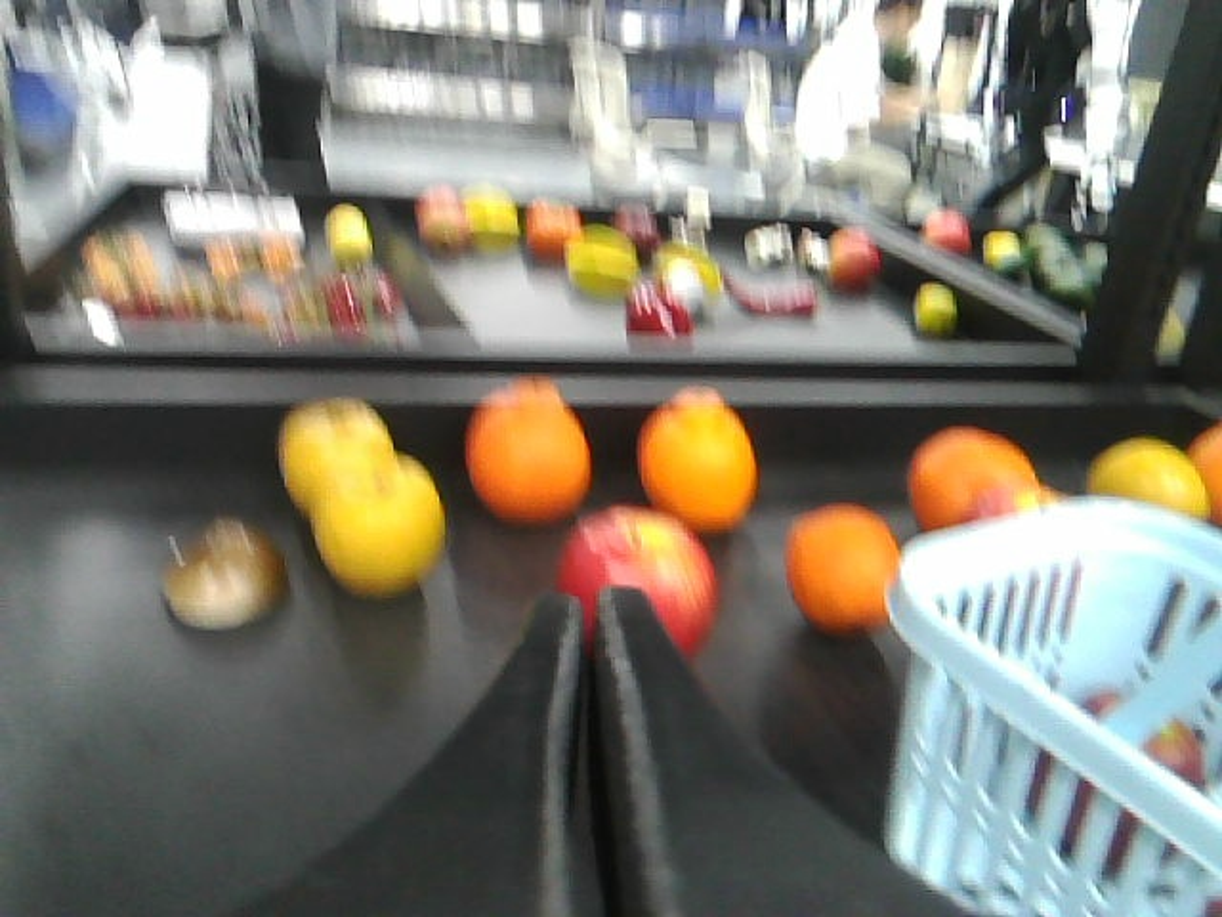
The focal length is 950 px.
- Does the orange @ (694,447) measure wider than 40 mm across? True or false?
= True
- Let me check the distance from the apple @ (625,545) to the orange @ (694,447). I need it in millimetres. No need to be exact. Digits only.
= 179
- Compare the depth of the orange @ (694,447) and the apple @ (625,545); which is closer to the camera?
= apple
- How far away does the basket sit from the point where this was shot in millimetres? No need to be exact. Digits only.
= 353
